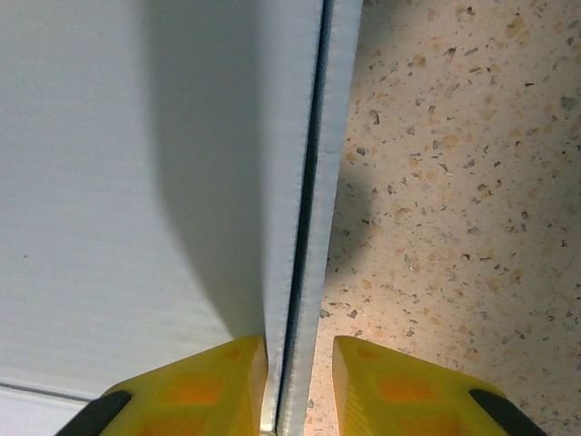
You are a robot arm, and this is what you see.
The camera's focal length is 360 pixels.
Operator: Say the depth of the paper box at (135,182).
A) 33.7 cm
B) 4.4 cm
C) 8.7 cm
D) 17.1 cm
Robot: C
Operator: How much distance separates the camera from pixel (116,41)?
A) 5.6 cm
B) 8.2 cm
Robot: B
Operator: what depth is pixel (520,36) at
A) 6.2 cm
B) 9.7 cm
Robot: B
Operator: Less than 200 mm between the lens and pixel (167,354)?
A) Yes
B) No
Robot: A
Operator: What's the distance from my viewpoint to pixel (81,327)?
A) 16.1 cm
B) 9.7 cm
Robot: B
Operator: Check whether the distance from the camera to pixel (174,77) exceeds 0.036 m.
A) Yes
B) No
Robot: A
